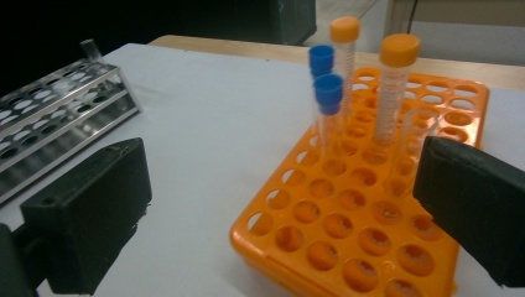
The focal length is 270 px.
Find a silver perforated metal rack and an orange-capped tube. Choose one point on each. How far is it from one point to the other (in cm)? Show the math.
Silver perforated metal rack: pixel (58, 113), depth ≈ 33.6 cm
Orange-capped tube: pixel (400, 46), depth ≈ 15.5 cm
Difference across the image ≈ 33.7 cm
Depth difference = 33.6 − 15.5 = 18.1 cm
Total distance = √(difference across the image² + depth difference²) = √(33.7² + 18.1²) = 38.3 cm
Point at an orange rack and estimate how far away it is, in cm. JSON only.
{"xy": [342, 239], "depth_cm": 16.3}
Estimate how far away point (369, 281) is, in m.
0.145
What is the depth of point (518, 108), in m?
0.285
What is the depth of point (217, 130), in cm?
34.0
